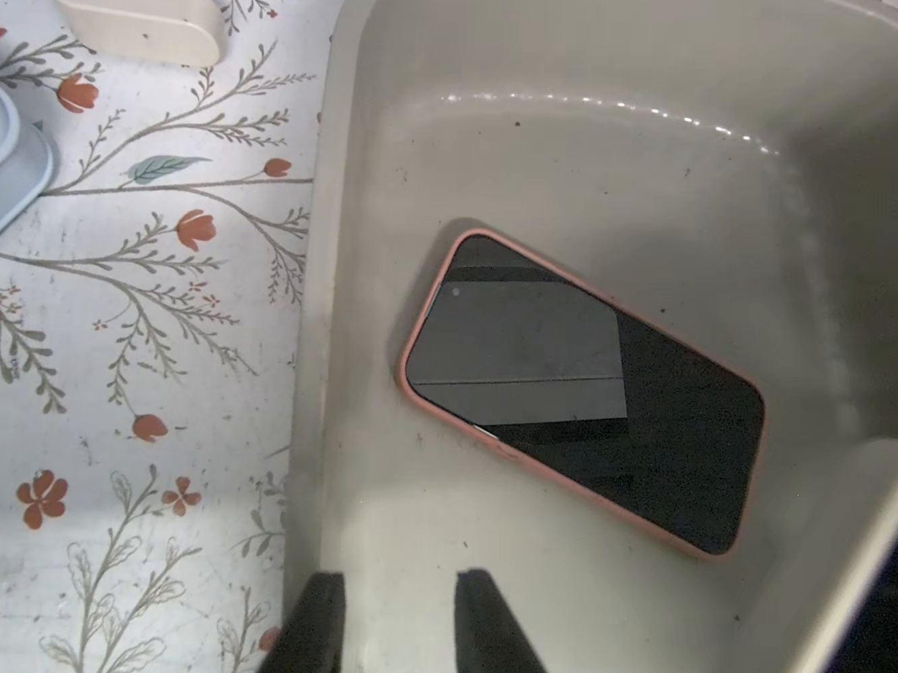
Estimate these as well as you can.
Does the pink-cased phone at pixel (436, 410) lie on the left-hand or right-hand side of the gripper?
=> right
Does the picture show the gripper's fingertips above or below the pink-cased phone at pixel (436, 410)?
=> below
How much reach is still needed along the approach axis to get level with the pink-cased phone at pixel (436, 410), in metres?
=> 0.077
